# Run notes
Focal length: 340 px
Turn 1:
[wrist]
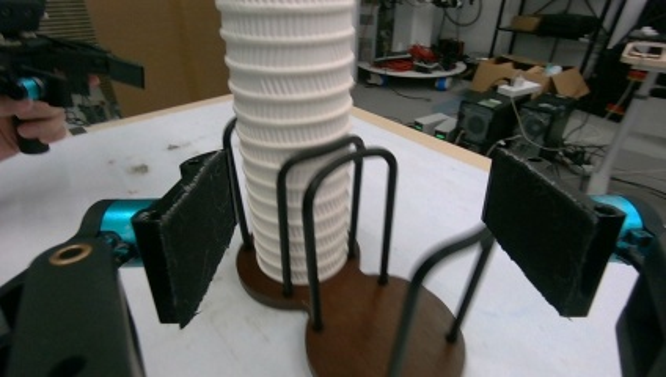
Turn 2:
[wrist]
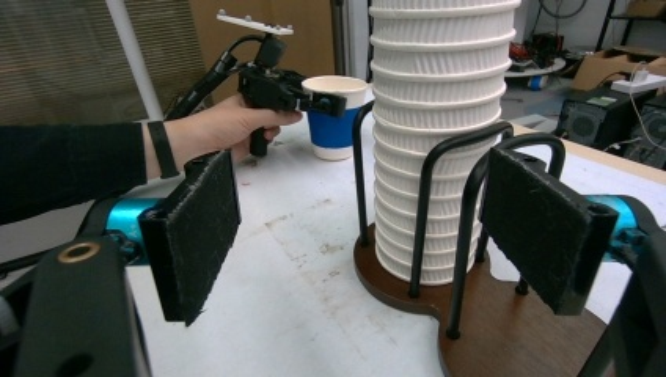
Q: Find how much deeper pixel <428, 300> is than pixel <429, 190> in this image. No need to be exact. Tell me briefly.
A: From the viewpoint, pixel <428, 300> is farther than pixel <429, 190> by approximately 4 centimetres.
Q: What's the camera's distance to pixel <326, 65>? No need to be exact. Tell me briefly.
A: Seen from the camera, pixel <326, 65> lies at a depth of 212 centimetres.
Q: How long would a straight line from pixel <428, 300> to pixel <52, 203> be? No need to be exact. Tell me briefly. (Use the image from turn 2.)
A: The straight-line distance between pixel <428, 300> and pixel <52, 203> is 35 centimetres.
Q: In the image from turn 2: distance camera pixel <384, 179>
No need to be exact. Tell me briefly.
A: The estimated depth of pixel <384, 179> from the camera is 23 centimetres.
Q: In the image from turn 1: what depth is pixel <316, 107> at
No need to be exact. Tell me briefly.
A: The camera is separated from pixel <316, 107> by 20 centimetres.
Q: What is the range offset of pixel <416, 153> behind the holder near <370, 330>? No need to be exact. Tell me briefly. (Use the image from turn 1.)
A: The front-to-back separation from the holder near <370, 330> back to pixel <416, 153> is 25 centimetres.
